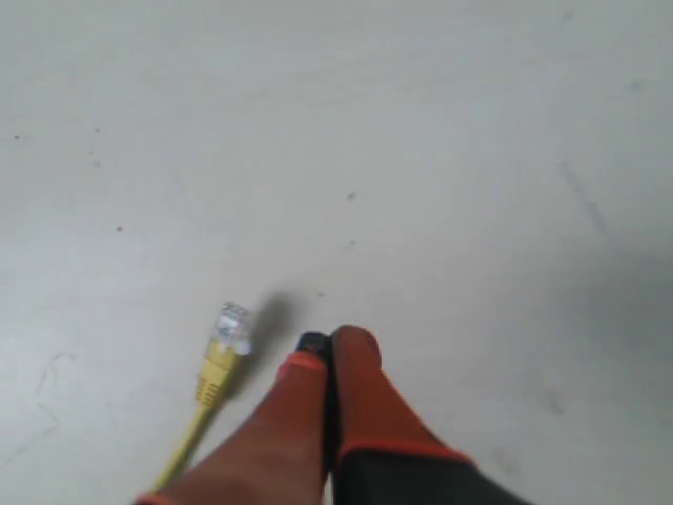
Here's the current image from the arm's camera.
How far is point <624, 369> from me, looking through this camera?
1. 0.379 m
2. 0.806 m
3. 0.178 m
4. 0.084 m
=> 3
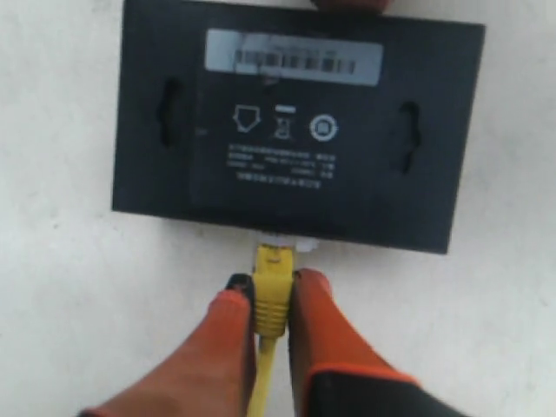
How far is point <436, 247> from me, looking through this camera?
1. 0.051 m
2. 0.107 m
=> 2
